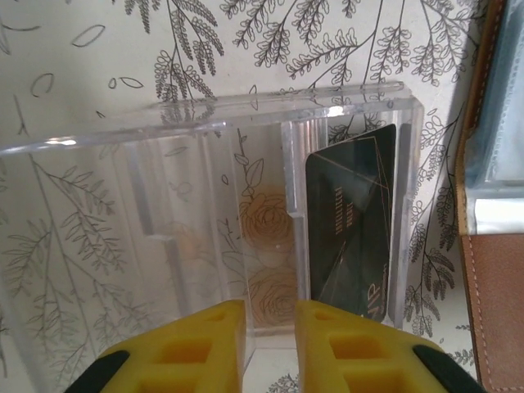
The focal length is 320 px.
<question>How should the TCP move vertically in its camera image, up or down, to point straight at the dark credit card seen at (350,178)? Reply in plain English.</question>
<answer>Aiming the end effector at the dark credit card seen at (350,178) requires, in the camera image, a move up.</answer>
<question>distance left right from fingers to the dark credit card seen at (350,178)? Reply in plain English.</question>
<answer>I need to move sideways to line up with the dark credit card seen at (350,178), and the move is 0.9 in to the right.</answer>
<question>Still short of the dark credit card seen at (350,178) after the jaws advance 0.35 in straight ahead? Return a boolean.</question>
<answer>True</answer>
